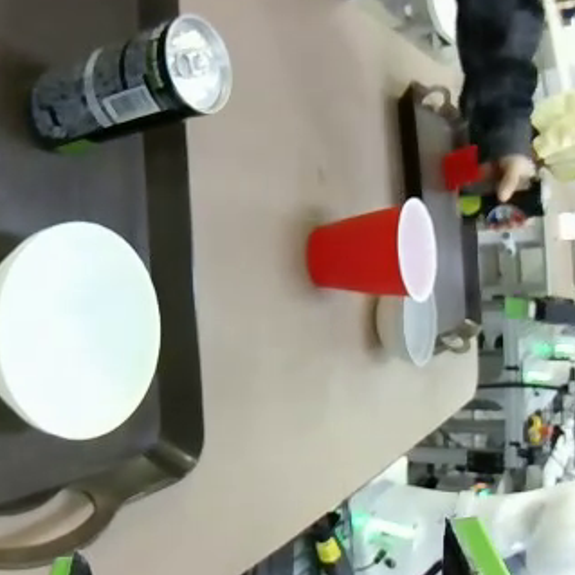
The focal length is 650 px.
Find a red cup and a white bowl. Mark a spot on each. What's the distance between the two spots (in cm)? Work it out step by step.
Red cup: at (377, 253), depth ≈ 59.8 cm
White bowl: at (69, 309), depth ≈ 34.0 cm
Difference across the image ≈ 23.0 cm
Depth difference = 59.8 − 34.0 = 25.8 cm
Distance = √(difference across the image² + depth difference²) = √(23.0² + 25.8²) = 34.6 cm
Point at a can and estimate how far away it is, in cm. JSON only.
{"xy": [170, 74], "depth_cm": 30.3}
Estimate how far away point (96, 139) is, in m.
0.369
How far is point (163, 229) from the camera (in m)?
0.461
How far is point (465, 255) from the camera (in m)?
1.097
